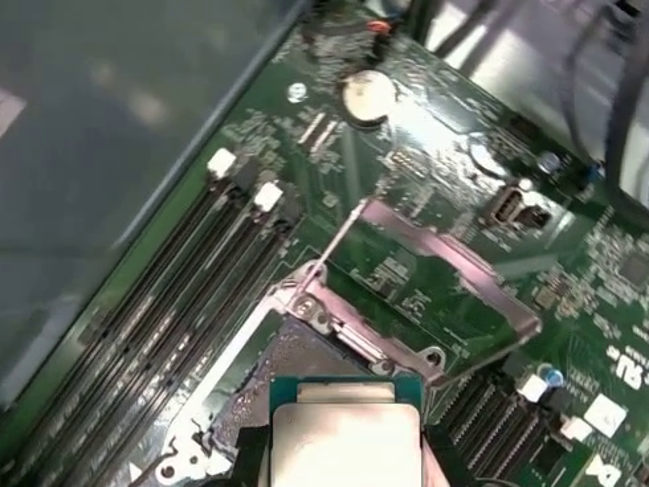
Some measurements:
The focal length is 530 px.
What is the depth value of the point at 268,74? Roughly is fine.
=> That's 203 mm.
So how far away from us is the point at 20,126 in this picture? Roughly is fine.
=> Close to 103 mm.
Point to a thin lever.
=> 338,240
